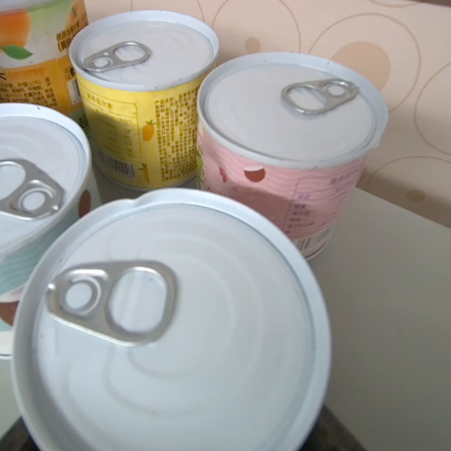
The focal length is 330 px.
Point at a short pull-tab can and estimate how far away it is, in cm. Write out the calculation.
Pixel: (90, 316)
Edge pixels: (46, 303), (174, 303)
Apparent size = 174 − 46 = 128 px
True size ≈ 3.1 cm
Depth = focal length × true size / apparent size = 330 × 3.1 / 128 = 8.0 cm
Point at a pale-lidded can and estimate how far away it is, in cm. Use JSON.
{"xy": [145, 54], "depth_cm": 16.2}
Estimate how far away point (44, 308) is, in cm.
8.1
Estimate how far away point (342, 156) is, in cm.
11.6
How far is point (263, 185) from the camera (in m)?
0.12
